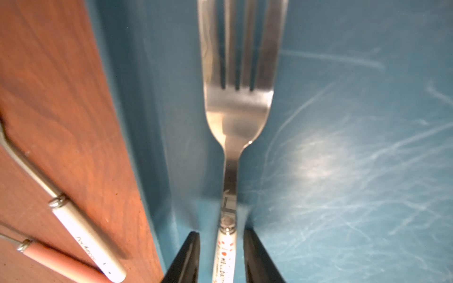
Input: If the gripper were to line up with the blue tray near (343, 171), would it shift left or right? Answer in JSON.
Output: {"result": "right"}
